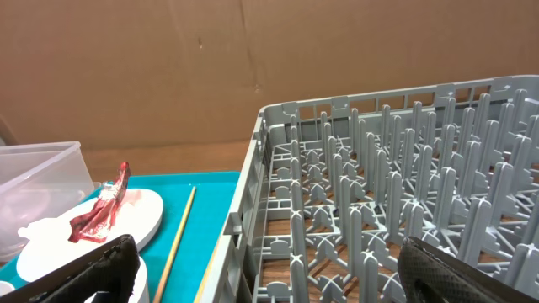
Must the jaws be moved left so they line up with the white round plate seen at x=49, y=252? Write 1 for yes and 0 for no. 1
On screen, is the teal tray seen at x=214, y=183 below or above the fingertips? The teal tray seen at x=214, y=183 appears above the fingertips in the 2D image.
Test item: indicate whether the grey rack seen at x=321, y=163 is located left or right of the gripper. With respect to the fingers, the grey rack is located on the right.
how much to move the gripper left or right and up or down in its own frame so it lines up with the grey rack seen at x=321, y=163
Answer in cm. The sideways and vertical offset from the gripper's axis to the grey rack seen at x=321, y=163 is 9.0 centimeters to the right and 14.4 centimeters down.
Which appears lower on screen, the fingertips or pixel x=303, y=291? In the picture, pixel x=303, y=291 appears lower than the fingertips.
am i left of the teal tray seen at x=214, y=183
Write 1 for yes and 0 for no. 0
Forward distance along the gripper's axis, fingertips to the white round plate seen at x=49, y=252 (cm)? In the gripper's forward direction, the gap from the tips to the white round plate seen at x=49, y=252 measures 19.0 centimeters.
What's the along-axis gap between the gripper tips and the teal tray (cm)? The approach-axis offset between the TCP and the teal tray is 35.2 centimeters.
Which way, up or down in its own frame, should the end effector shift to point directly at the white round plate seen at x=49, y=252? To aim directly at the white round plate seen at x=49, y=252, the end effector must shift, in its own frame, down.
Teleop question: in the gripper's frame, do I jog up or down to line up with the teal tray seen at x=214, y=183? To aim directly at the teal tray seen at x=214, y=183, the end effector must shift, in its own frame, down.
